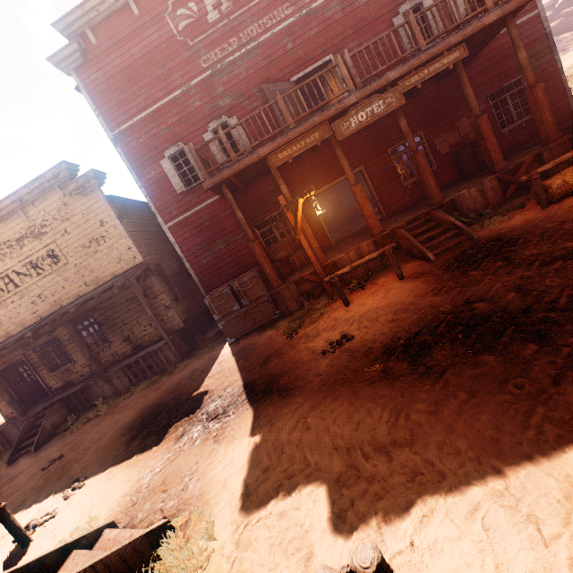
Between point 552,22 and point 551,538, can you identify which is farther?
point 552,22

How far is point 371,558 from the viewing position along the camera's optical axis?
1259 millimetres

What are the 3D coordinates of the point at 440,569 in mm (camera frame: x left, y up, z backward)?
(-990, -1816, -1836)

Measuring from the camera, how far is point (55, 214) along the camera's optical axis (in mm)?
11781

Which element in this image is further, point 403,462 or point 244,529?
point 244,529

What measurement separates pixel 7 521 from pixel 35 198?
38.4ft

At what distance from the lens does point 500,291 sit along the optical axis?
4453 millimetres

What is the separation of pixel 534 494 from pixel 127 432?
7.78 meters

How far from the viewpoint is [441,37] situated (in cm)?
1033

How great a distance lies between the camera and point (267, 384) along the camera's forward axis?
5.60 m

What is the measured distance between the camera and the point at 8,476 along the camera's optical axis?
859 centimetres

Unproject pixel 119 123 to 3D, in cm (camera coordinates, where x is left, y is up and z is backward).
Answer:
(652, 638, -1118)

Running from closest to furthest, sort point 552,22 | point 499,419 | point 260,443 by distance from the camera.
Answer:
point 499,419 < point 260,443 < point 552,22

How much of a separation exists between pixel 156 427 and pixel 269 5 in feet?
46.1

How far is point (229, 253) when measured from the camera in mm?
12023

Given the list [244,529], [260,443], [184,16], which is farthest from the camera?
[184,16]

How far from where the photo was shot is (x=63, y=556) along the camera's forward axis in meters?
3.29

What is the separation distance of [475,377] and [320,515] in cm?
215

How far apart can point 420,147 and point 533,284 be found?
9006 mm

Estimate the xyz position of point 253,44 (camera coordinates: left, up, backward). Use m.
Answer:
(1.20, 8.92, -10.55)

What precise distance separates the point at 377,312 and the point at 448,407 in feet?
10.6

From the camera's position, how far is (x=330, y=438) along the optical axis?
11.2 ft

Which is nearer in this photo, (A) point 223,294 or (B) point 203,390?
(B) point 203,390
